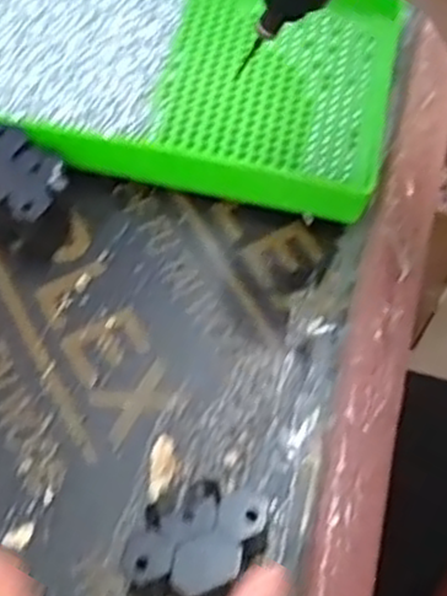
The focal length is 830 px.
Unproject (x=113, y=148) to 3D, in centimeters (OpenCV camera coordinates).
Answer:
(-5.4, -7.4, 40.3)

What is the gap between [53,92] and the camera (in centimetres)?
42.4

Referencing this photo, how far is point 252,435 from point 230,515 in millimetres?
57

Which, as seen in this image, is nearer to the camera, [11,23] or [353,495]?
[353,495]

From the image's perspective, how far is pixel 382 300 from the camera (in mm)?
406

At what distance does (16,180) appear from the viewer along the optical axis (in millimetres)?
390

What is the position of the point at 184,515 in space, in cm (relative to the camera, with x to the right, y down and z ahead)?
(-1.5, 8.4, 33.2)

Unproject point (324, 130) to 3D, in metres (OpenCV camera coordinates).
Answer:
(0.055, -0.091, 0.440)

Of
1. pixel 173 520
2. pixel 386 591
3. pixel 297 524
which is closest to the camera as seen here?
pixel 173 520

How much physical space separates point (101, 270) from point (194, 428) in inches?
3.69

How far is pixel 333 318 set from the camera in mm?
403

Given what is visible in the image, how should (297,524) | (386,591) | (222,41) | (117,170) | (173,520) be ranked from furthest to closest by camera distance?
(386,591)
(222,41)
(117,170)
(297,524)
(173,520)

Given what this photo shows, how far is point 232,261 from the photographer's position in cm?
41.6

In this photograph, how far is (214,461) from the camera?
14.90 inches

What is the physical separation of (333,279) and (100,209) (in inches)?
4.95

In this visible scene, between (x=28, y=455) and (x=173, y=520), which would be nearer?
(x=173, y=520)

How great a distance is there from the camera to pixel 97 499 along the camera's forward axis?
0.370 m

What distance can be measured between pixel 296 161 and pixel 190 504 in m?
0.188

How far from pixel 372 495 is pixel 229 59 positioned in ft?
0.809

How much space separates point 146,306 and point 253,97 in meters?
0.133

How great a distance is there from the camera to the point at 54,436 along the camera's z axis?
381 mm

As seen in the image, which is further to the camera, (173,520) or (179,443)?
(179,443)

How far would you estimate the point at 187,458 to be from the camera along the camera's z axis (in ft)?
1.233
